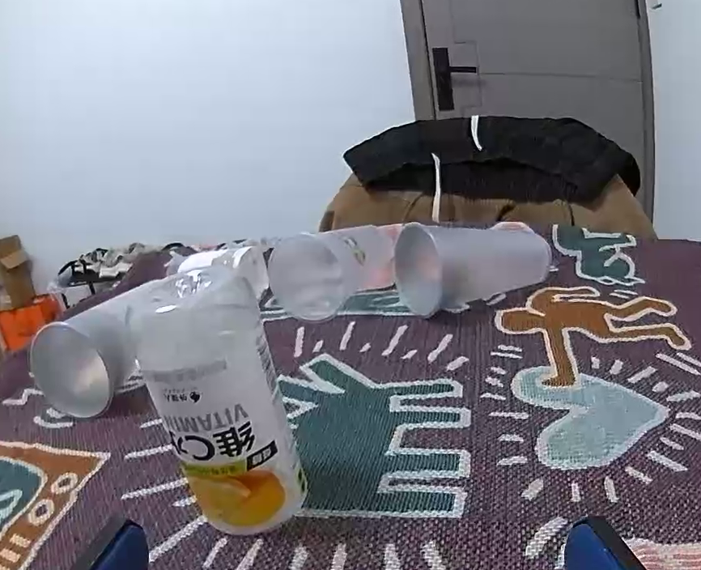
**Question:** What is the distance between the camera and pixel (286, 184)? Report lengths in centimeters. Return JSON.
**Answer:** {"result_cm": 194.9}

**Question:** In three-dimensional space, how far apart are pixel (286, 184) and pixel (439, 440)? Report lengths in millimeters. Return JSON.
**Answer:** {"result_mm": 1758}

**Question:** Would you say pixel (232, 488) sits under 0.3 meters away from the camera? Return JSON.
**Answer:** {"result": true}

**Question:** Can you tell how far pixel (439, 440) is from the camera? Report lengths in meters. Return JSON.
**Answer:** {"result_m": 0.290}

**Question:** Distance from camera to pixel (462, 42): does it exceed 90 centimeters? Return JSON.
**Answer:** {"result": true}

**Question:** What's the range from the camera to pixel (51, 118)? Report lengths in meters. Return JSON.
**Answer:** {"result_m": 2.017}

